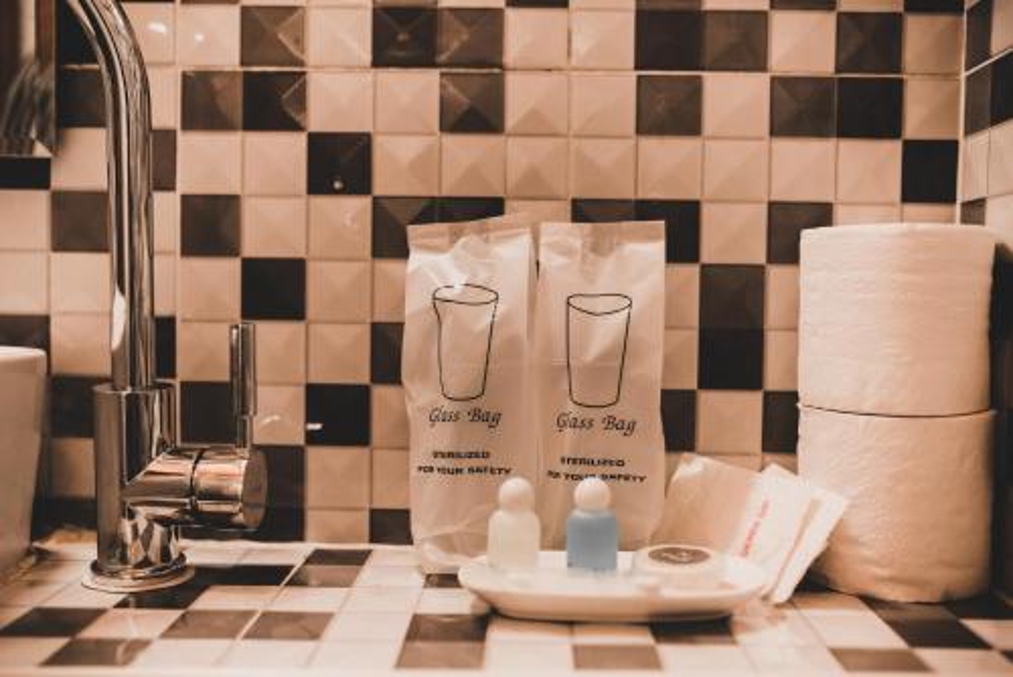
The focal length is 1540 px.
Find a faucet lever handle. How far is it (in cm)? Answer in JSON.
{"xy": [244, 380], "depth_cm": 85.4}
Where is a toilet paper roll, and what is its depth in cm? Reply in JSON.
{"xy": [904, 501], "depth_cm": 83.0}
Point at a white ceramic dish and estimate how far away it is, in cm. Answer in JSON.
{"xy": [608, 592], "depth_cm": 79.1}
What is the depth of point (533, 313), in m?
0.898
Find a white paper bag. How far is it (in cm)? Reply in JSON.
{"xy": [466, 380], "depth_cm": 87.5}
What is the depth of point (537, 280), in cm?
89.9
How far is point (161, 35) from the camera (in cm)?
94.0
